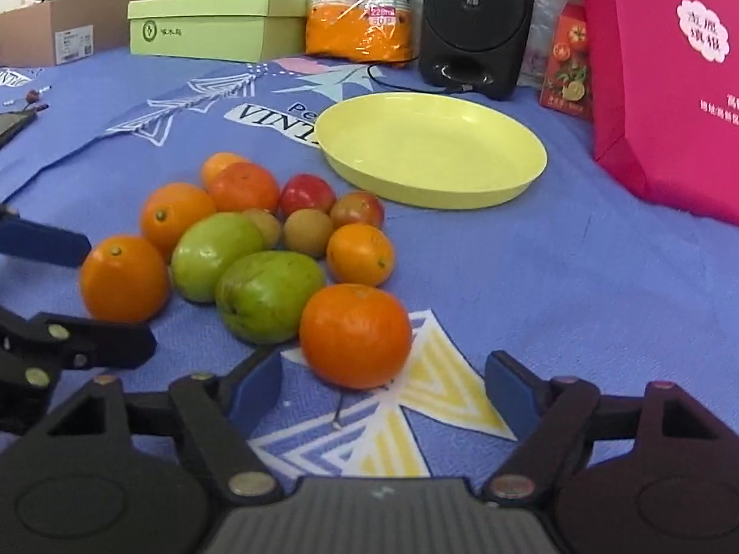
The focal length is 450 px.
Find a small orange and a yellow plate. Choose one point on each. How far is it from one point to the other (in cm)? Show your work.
Small orange: at (354, 330), depth ≈ 14.3 cm
Yellow plate: at (417, 149), depth ≈ 35.2 cm
Gap in the image plane ≈ 11.3 cm
Depth gap = 35.2 − 14.3 = 20.9 cm
Distance = √(gap in the image plane² + depth gap²) = √(11.3² + 20.9²) = 23.8 cm
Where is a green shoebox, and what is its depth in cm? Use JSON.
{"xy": [245, 28], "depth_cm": 50.5}
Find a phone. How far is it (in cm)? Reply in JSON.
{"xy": [10, 125], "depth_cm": 33.8}
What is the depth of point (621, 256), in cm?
26.3
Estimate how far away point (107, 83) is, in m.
0.458
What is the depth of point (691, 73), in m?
0.312
